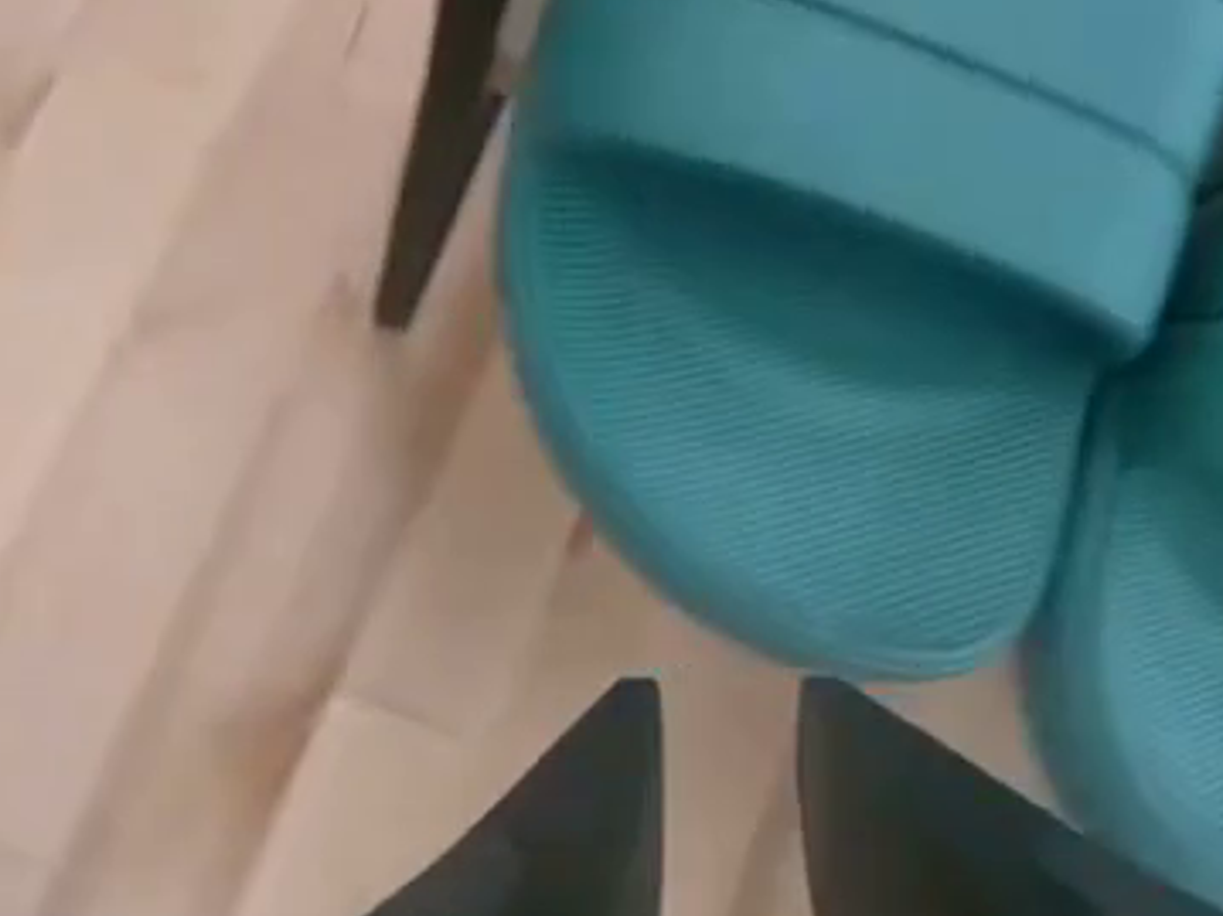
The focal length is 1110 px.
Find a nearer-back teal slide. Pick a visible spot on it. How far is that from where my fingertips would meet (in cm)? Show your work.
Where the fingertips would meet: pixel (747, 713), depth ≈ 10.9 cm
Nearer-back teal slide: pixel (870, 110), depth ≈ 14.1 cm
Ahead = object depth - fingertip depth = 14.1 - 10.9 = 3.2 cm
Right of the fingertips ≈ 1.9 cm
Down from the fingertips ≈ -7.2 cm
Distance = sqrt(ahead^2 + right^2 + down^2) = sqrt(3.2^2 + 1.9^2 + (-7.2)^2) = 8.1 cm
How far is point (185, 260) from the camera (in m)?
0.308
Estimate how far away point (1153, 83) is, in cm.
14.6
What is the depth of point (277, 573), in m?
0.301
